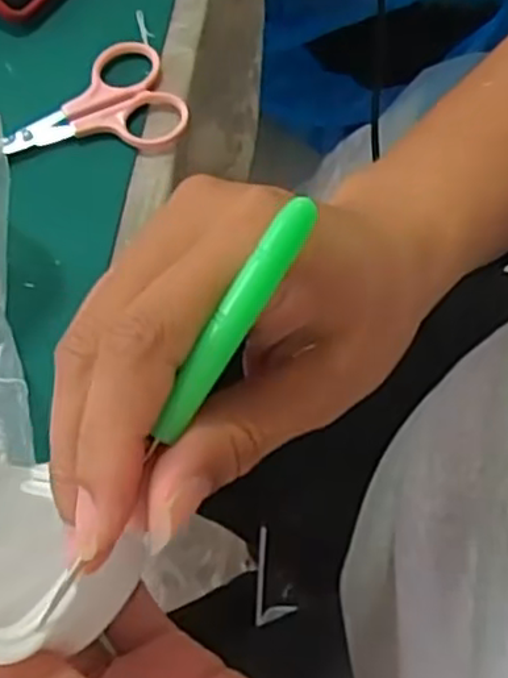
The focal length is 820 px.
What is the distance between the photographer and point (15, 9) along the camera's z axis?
1.296 ft

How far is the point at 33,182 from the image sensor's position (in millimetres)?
379

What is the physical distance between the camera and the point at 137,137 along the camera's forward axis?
0.394m

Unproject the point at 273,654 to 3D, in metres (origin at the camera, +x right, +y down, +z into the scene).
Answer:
(0.012, 0.206, 0.565)

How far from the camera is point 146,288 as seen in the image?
18.4 centimetres

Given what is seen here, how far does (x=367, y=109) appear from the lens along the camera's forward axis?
1.100 m

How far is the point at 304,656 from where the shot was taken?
0.567 metres

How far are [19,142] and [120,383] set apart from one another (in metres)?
0.245

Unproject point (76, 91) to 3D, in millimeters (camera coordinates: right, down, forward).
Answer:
(-90, -126, 403)

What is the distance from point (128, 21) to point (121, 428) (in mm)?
296

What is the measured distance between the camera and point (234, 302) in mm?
178

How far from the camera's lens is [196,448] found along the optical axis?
185mm

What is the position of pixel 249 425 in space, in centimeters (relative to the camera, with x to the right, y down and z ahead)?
(-0.1, 2.0, 19.4)

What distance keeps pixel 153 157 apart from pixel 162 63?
5.4cm

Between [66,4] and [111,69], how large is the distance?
4.6 centimetres

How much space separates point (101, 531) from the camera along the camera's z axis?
179 mm

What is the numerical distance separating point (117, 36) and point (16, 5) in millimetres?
53
